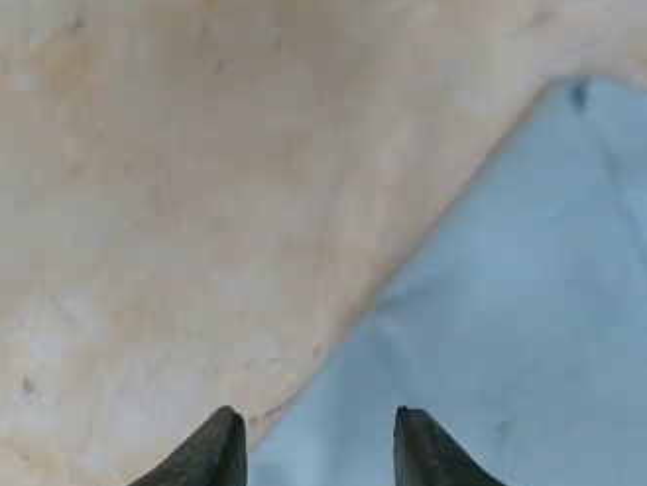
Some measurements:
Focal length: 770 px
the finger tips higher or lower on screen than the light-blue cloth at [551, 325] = lower
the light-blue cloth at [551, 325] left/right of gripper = right
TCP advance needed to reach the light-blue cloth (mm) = 45
